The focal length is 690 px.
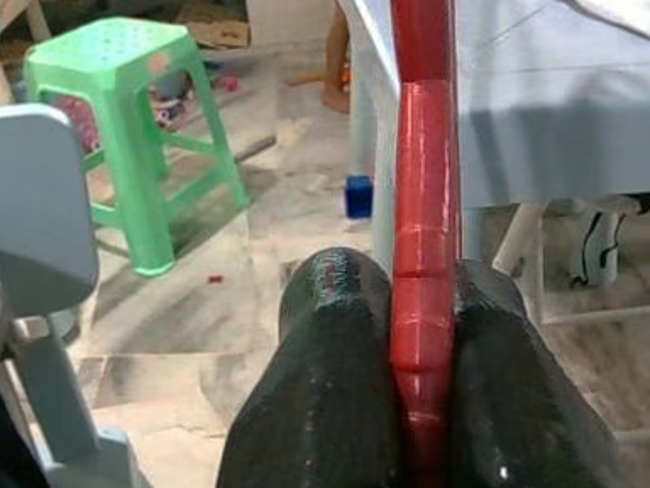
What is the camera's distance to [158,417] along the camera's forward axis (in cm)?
111.3

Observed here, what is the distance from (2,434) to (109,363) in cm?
87.3

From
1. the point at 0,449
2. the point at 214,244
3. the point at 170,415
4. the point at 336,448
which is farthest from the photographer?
the point at 214,244

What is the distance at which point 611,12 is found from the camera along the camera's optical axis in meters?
0.330

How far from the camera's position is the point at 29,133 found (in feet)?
1.837

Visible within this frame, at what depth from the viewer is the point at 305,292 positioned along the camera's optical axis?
0.086 meters

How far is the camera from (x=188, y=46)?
1.368 m

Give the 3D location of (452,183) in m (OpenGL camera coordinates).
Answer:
(0.015, 0.007, -0.078)

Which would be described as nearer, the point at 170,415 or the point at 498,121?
the point at 498,121

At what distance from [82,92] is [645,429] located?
111.7 centimetres

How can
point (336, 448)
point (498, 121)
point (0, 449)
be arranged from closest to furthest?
point (336, 448) → point (498, 121) → point (0, 449)

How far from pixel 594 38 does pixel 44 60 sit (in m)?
1.202

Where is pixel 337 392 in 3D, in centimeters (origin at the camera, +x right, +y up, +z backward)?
(0.1, -1.4, -6.3)

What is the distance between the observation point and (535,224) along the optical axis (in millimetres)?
713

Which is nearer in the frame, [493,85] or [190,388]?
[493,85]

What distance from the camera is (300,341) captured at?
7.3 cm

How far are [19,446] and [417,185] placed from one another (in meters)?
0.379

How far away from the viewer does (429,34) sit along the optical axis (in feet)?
0.263

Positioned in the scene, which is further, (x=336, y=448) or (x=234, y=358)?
(x=234, y=358)

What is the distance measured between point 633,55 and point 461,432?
0.926 ft

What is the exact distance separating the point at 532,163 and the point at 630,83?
0.055 metres

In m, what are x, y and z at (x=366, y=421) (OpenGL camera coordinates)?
(0.004, -0.016, -0.060)

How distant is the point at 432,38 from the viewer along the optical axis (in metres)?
0.080
